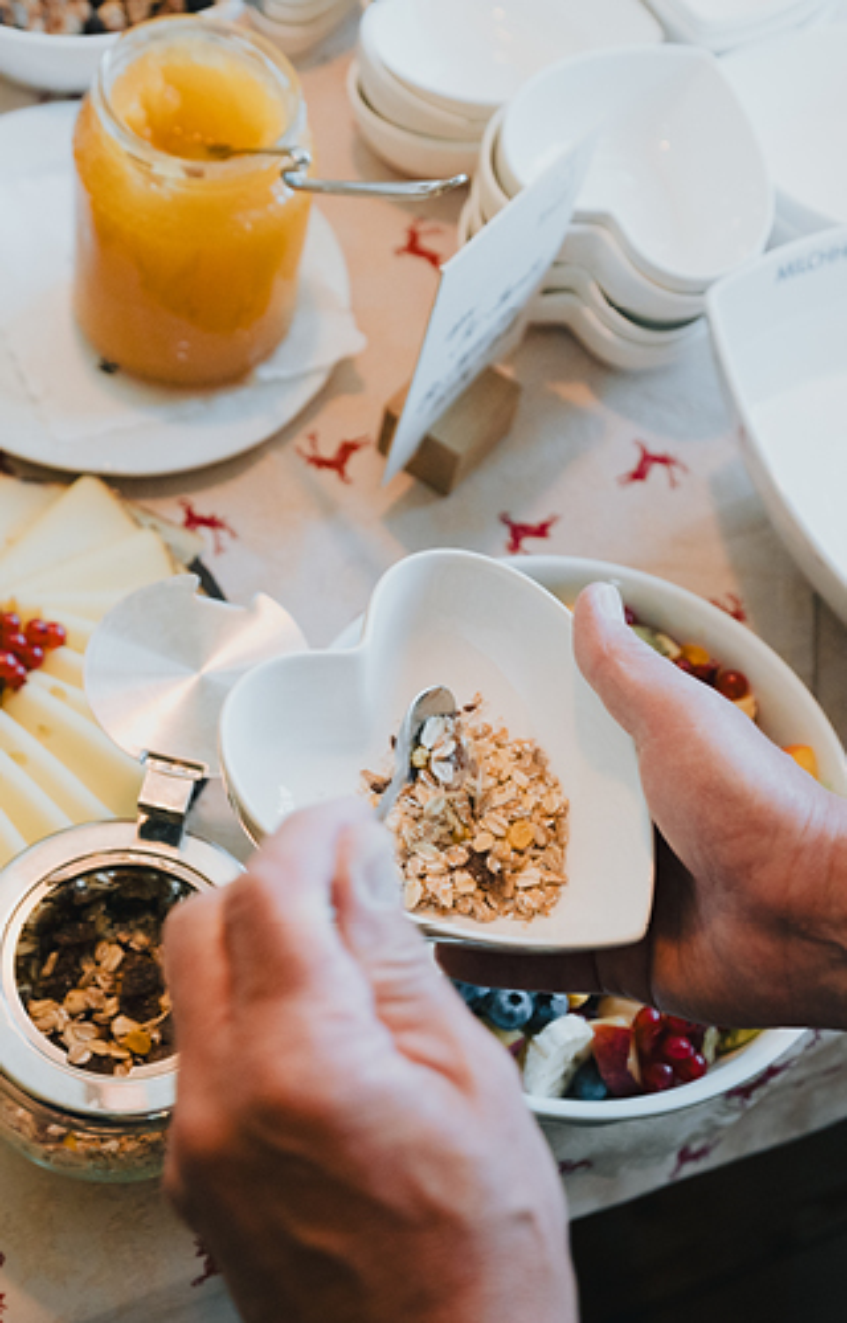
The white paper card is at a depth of 55.9 centimetres.
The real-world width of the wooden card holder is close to 5.4 centimetres.
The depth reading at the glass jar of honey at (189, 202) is 56.7 centimetres.
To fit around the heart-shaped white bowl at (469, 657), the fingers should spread 12.5 centimetres.
